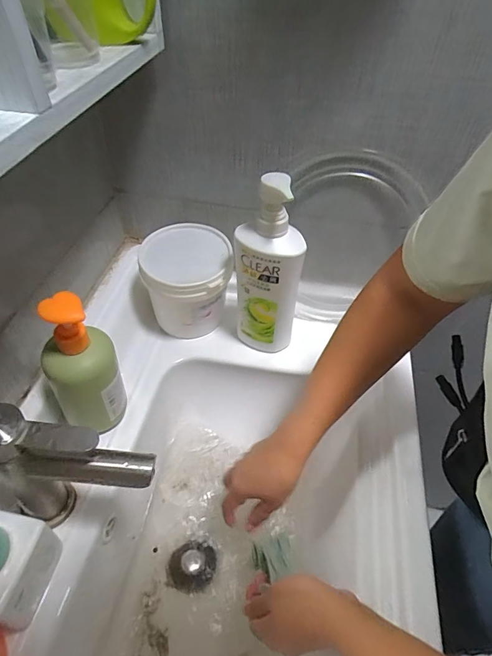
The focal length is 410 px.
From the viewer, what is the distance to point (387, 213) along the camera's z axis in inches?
21.83

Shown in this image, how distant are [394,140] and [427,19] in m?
0.116

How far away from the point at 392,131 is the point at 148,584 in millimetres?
624

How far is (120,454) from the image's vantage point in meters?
0.358

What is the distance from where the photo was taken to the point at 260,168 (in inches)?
21.66

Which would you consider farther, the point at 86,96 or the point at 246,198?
the point at 246,198

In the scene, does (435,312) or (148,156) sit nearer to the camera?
(435,312)

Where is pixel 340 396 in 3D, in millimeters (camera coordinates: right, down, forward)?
(95, 68, 407)

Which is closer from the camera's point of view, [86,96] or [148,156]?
[86,96]

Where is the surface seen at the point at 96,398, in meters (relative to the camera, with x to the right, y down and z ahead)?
(-0.163, 0.077, 0.444)

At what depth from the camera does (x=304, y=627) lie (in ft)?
1.111

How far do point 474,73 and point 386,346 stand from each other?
30.9 centimetres

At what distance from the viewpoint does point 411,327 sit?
39.1 centimetres

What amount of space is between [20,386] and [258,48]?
18.47 inches

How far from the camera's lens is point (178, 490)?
1.893ft

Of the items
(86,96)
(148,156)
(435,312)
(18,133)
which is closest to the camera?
(18,133)

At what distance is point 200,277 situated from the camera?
1.718 ft

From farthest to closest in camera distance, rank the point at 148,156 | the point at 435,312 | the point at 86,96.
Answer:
the point at 148,156, the point at 435,312, the point at 86,96

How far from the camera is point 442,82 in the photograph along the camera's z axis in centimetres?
44.0

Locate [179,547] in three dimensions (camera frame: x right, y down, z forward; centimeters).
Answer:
(-8.6, 28.5, 52.9)

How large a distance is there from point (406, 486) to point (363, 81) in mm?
452

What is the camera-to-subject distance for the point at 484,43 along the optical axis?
0.413 metres

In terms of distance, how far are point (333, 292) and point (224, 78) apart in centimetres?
32.3
